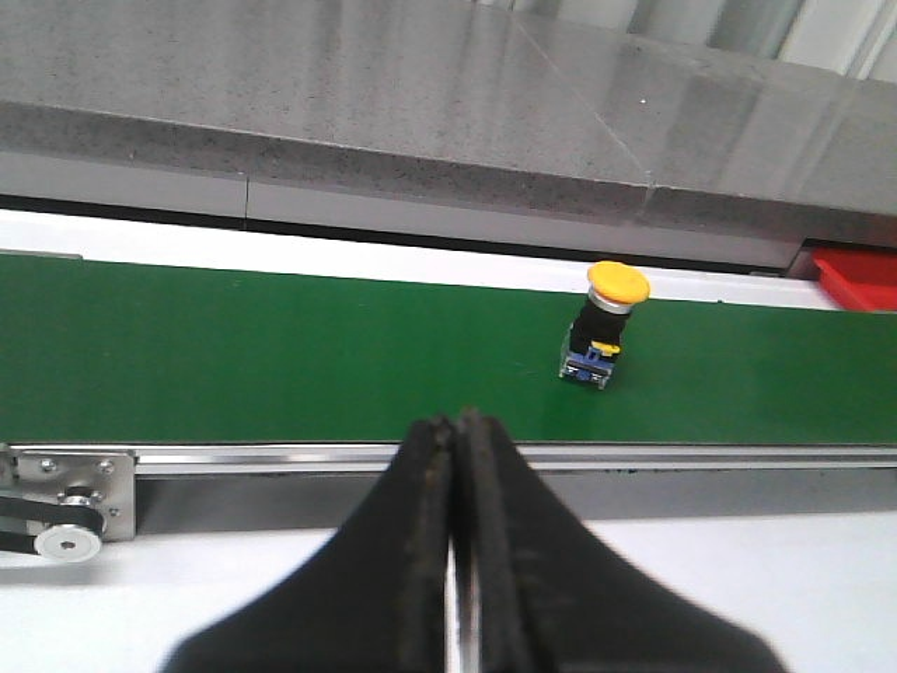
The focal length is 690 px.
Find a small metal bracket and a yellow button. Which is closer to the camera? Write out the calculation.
Small metal bracket: at (48, 473), depth ≈ 32.2 cm
Yellow button: at (614, 281), depth ≈ 39.8 cm
Depths: 32.2 < 39.8
Answer: small metal bracket
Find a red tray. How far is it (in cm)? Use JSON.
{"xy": [858, 279], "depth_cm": 78.0}
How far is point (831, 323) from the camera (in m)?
0.558
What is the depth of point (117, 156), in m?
0.558
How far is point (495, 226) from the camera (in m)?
0.670
